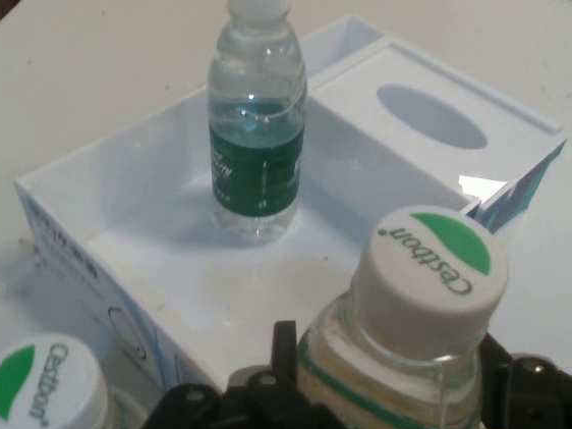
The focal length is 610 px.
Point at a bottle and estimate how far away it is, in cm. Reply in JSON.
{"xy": [256, 76], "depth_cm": 33.8}
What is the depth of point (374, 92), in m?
0.443
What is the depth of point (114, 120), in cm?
52.9
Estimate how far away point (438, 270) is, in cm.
14.6
